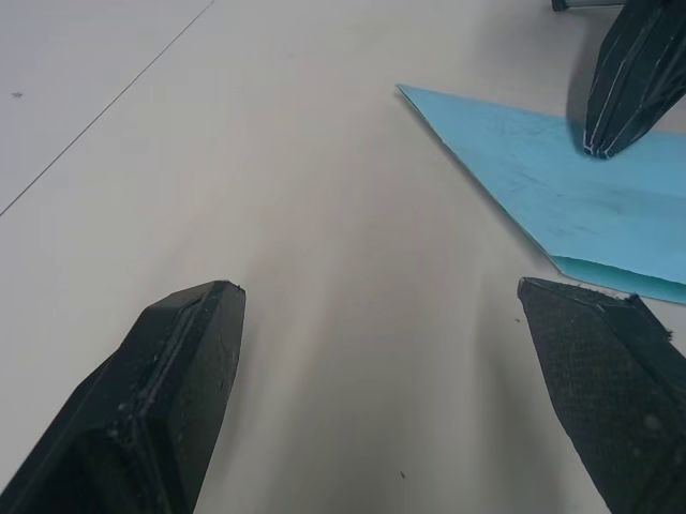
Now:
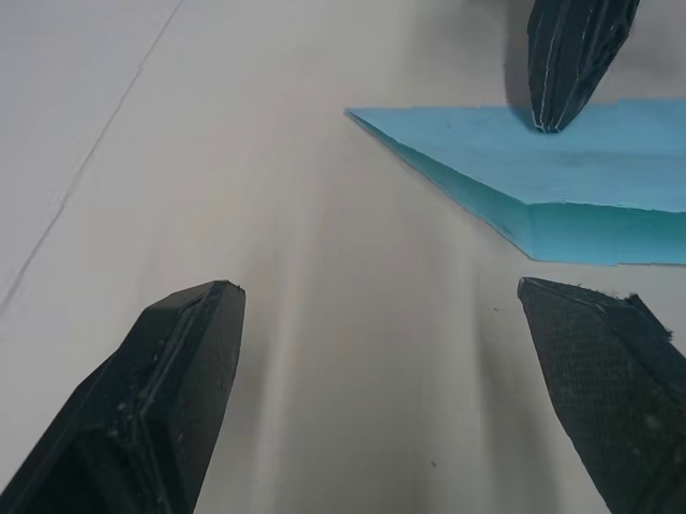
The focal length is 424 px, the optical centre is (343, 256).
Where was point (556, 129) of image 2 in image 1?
[605, 154]
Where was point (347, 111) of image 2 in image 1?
[398, 90]
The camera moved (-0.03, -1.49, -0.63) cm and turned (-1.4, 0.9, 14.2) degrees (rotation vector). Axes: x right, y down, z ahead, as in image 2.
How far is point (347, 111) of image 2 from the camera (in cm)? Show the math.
Match in image 1: (398, 90)
Lens distortion: small
Corrected for the turn = (398, 90) rotated by (1.4, -0.9, -14.2) degrees = (348, 71)
Shift in y = 71 - 111 = -40 px
Pixels from centre = 71 - 256 = -185 px
Depth = (focal length · move down - pixels from centre · move ahead) / shift = (424 · (-1.49) - (-185) · (-0.63)) / (-40) = (-631.76 - 116.55) / (-40) = -748.31 / (-40) = 18.7 cm
